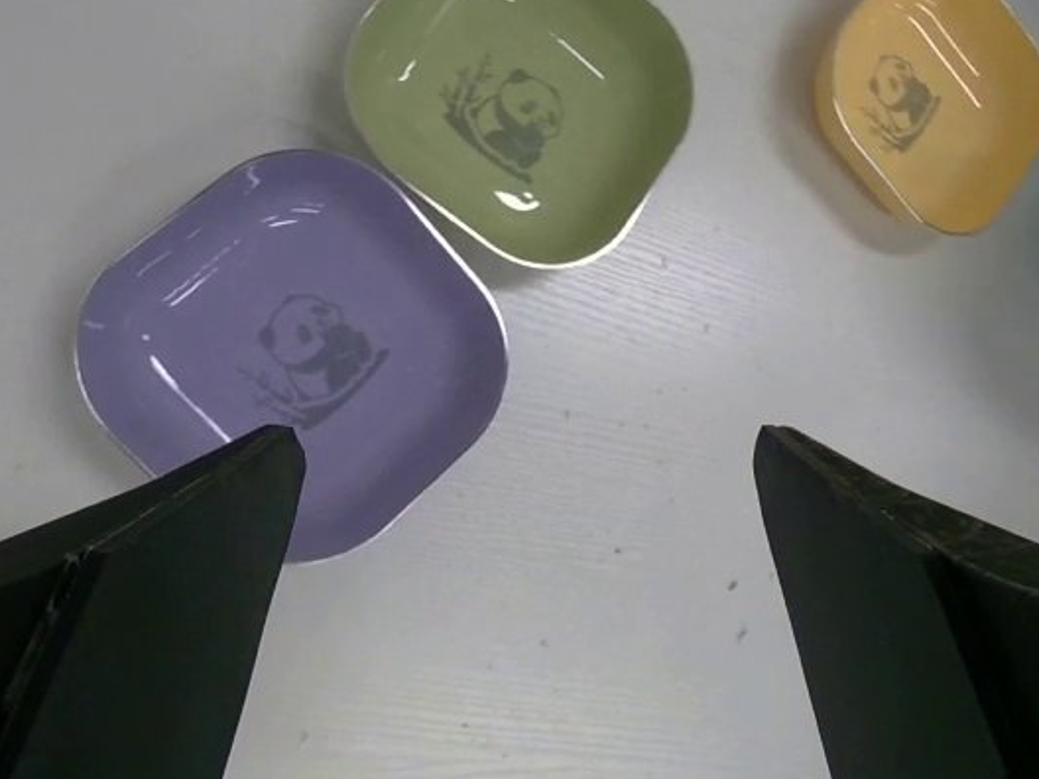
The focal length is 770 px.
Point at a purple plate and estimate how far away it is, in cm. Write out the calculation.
Position in the image: (298, 299)
Opposite edges: (168, 222), (423, 487)
Span in the image = √((423 − 168)² + (487 − 222)²) = 368 px
Physical span ≈ 14.8 cm
Distance from the camera = focal length × physical span ÷ span in the image = 770 × 14.8 ÷ 368 = 31.0 cm
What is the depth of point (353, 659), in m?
0.33
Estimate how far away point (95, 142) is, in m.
0.30
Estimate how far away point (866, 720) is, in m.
0.10
